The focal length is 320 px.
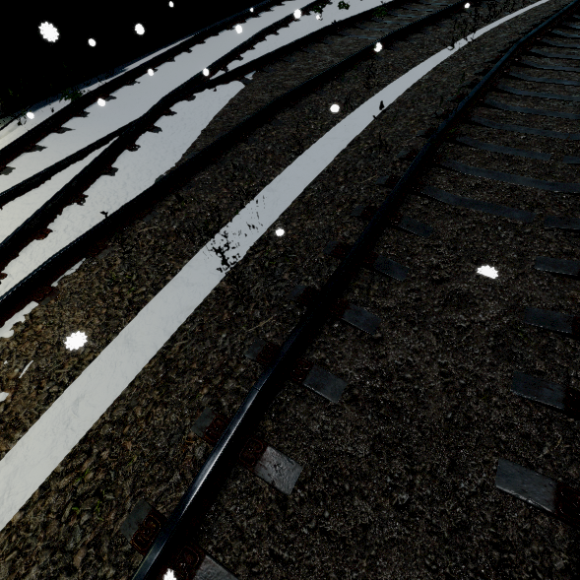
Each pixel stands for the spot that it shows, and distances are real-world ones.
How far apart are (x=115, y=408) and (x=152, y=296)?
3.92 feet

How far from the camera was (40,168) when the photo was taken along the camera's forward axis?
526 centimetres

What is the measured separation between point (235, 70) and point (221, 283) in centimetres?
617

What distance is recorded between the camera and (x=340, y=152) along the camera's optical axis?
4.99 m

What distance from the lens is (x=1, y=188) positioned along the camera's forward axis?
16.3ft

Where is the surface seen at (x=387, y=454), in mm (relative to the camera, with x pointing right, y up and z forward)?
(652, -1102, 2088)

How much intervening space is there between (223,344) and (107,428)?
1100mm

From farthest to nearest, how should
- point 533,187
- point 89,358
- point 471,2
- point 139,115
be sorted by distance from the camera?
point 471,2 → point 139,115 → point 533,187 → point 89,358

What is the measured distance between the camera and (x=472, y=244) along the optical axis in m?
3.24

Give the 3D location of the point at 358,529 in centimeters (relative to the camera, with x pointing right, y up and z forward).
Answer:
(41, -142, 185)

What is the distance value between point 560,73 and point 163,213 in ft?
24.2

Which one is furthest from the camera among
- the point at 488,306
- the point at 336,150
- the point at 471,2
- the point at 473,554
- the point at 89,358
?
the point at 471,2

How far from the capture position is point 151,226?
4026 millimetres

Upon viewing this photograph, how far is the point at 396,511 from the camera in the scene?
1885mm

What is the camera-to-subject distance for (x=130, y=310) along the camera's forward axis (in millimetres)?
3291

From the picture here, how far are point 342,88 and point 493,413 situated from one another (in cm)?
653

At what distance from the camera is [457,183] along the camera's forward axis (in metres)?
3.93

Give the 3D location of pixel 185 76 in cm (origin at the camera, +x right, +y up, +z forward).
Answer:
(-248, 507, 759)

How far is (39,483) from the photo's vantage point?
234cm

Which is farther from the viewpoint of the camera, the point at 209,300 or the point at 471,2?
the point at 471,2

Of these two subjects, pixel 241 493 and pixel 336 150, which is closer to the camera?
pixel 241 493

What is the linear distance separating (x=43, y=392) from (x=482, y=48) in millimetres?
10023

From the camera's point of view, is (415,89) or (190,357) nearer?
(190,357)
